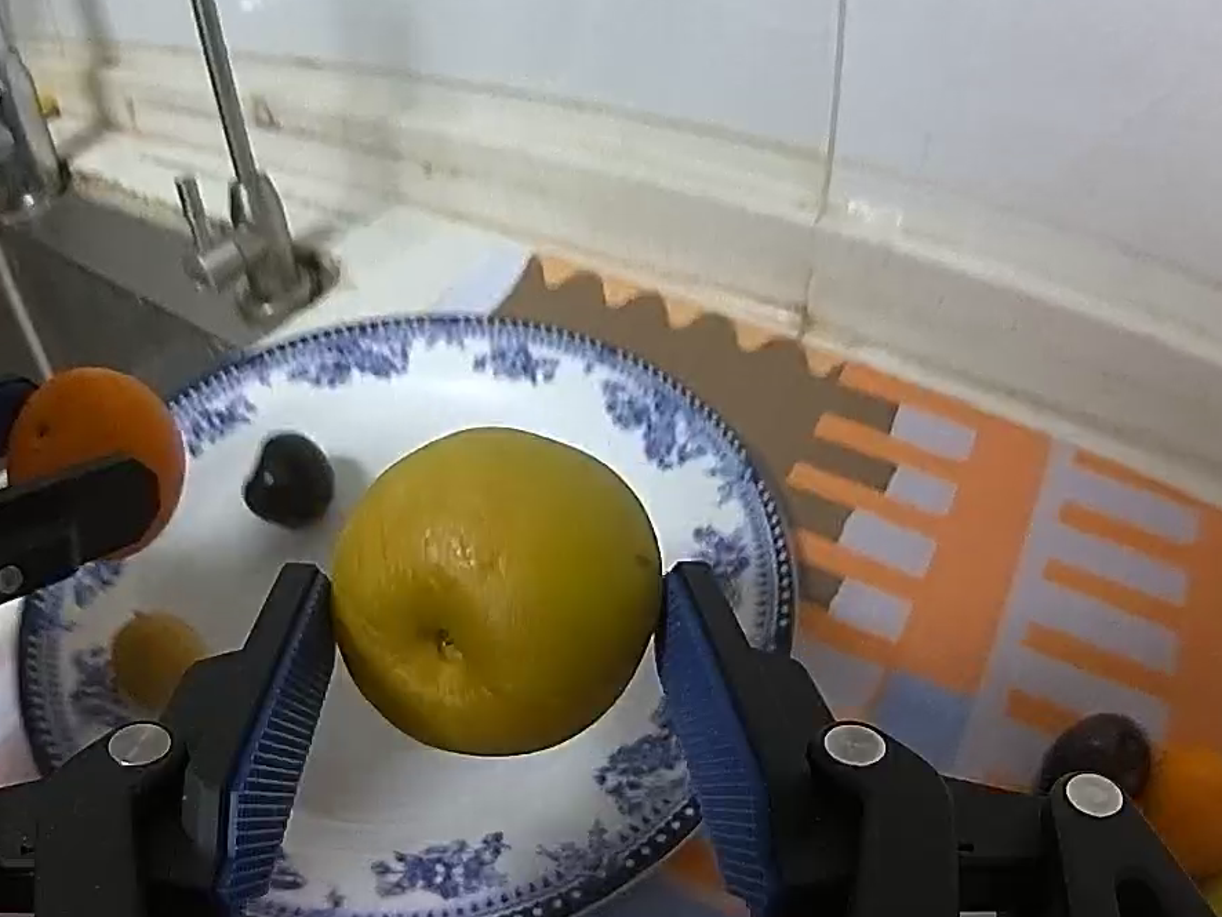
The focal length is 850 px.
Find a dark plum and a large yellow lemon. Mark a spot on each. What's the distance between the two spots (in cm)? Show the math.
Dark plum: at (287, 477), depth ≈ 24.3 cm
Large yellow lemon: at (493, 586), depth ≈ 10.0 cm
Gap across the image ≈ 6.1 cm
Depth gap = 24.3 - 10.0 = 14.3 cm
Total distance = √(gap across the image² + depth gap²) = √(6.1² + 14.3²) = 15.5 cm
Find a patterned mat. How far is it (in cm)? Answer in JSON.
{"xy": [1101, 549], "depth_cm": 20.9}
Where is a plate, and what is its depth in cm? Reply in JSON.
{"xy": [701, 451], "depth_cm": 25.1}
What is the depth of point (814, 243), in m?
0.30
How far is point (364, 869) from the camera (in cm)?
16.1
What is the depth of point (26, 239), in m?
0.49
